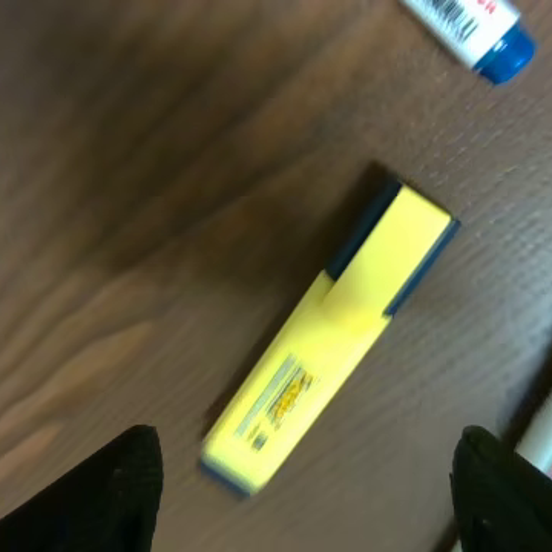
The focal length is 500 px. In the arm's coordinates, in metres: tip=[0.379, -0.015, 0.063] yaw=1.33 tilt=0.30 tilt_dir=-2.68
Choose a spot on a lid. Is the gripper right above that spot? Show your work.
Lid: pixel (508, 55)
Going straight down, the gripper lands at: (335, 351)
Error right in the image ≈ 0.041 m
Error up in the image ≈ 0.080 m
Image right, in the arm's axes = (cos(yaw), sin(yaw)) = (cos(1.33), sin(1.33)) = (0.238, 0.971)
Image up, in the arm's axes = (-sin(yaw), cos(yaw)) = (-0.971, 0.238)
Move = error right · image right + error up · image up = 0.041 · (0.238, 0.971) + 0.080 · (-0.971, 0.238) = (-0.068, 0.059) m
Goal = tip + move = (0.379, -0.015) + (-0.068, 0.059) = (0.311, 0.044) m
Distance to move = √((-0.068)² + 0.059²) = 0.090 m
Lined up (within 0.02 m)? 0.090 ≥ 0.02, so no
